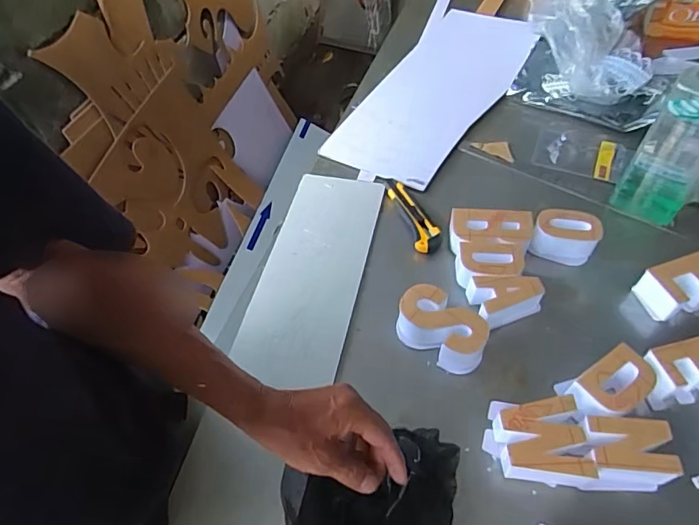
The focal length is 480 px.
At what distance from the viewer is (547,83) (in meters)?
0.929

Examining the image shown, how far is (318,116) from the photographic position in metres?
2.163

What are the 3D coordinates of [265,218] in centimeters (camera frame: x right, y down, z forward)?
(-30.4, -15.7, 173.1)

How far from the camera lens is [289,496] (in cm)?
48.5

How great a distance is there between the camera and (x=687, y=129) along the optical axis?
61.1 cm

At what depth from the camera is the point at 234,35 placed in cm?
172.9

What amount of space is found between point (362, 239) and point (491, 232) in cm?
18.6

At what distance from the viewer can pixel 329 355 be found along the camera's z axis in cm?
62.5

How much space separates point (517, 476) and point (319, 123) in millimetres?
1843

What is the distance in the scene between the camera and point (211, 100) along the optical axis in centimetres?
161.0

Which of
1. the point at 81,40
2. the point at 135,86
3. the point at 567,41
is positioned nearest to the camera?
the point at 567,41

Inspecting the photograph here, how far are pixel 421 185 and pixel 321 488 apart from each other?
1.577 feet

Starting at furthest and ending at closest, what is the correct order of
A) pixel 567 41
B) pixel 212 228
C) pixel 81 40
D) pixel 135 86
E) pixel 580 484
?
1. pixel 212 228
2. pixel 135 86
3. pixel 81 40
4. pixel 567 41
5. pixel 580 484

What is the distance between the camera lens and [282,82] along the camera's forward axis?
2.069 meters

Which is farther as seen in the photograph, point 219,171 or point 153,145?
point 219,171

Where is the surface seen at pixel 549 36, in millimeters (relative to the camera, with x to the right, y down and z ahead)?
(377, -425, 904)

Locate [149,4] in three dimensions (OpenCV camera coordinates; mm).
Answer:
(-531, -687, 1280)

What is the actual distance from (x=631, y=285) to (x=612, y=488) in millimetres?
282

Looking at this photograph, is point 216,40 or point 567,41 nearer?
point 567,41

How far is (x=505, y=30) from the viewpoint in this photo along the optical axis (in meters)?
1.051

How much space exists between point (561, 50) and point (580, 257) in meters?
0.449

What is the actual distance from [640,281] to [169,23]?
1350 mm

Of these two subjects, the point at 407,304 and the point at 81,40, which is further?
the point at 81,40
